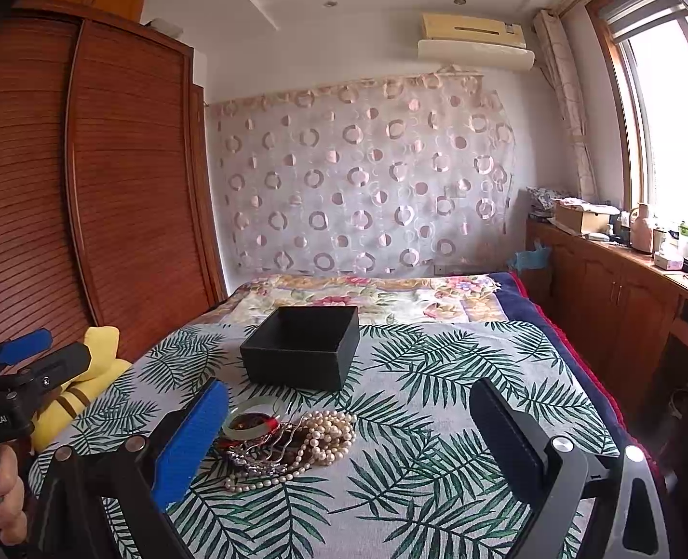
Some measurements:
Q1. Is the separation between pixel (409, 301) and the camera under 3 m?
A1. Yes.

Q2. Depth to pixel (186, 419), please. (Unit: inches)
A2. About 3.0 in.

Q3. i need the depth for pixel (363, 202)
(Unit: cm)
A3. About 213.6 cm.

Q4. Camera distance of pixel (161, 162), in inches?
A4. About 41.9 in.

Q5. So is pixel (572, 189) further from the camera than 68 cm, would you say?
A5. Yes.

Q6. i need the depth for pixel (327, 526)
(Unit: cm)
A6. About 17.0 cm.

